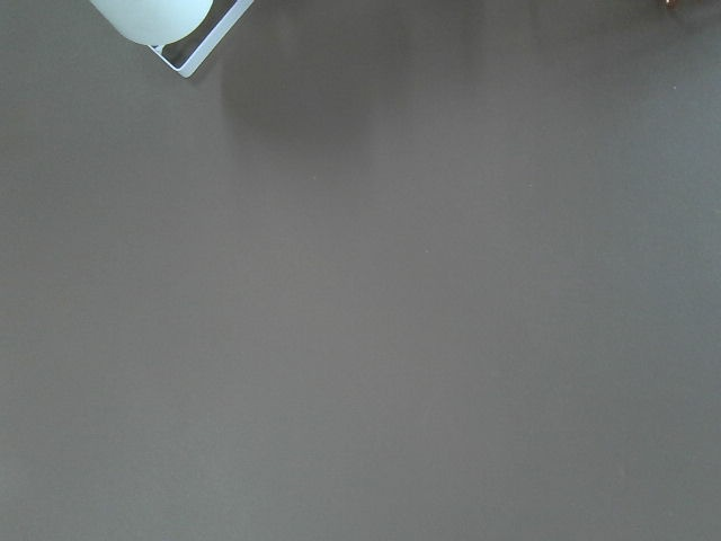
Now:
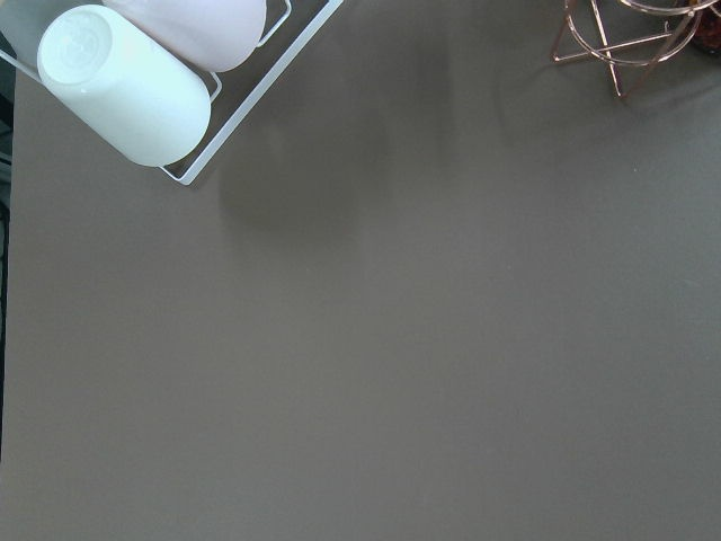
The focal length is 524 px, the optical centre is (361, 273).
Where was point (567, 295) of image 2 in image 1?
[587, 219]
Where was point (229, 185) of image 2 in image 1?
[232, 79]
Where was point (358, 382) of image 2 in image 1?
[361, 297]
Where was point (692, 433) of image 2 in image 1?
[700, 366]
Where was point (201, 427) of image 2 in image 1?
[195, 335]
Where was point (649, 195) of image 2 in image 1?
[686, 116]
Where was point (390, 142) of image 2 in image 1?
[411, 40]
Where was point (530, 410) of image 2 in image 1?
[536, 335]
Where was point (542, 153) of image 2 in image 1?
[576, 63]
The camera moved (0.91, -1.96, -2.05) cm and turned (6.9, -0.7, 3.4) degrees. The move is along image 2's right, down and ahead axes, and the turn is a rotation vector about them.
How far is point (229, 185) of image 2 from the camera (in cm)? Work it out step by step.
Same point in image 1: (232, 79)
Lens distortion: small
Without the rotation = (232, 79) rotated by (-6.9, 0.7, -3.4) degrees = (234, 156)
Parallax in y = 156 - 185 = -29 px
Pixels from centre = 156 - 273 = -117 px
Depth = (focal length × move down - pixels from centre × move ahead) / parallax = (524 × (-1.96) - (-117) × (-2.05)) / (-29) = (-1027.04 - 239.85) / (-29) = -1266.89 / (-29) = 43.7 cm
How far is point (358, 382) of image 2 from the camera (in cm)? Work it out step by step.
Same point in image 1: (361, 297)
Lens distortion: small
Without the rotation = (361, 297) rotated by (-6.9, 0.7, -3.4) degrees = (371, 361)
Parallax in y = 361 - 382 = -21 px
Pixels from centre = 361 - 273 = 88 px
Depth = (focal length × move down - pixels from centre × move ahead) / parallax = (524 × (-1.96) - 88 × (-2.05)) / (-21) = (-1027.04 - (-180.4)) / (-21) = -846.64 / (-21) = 40.3 cm
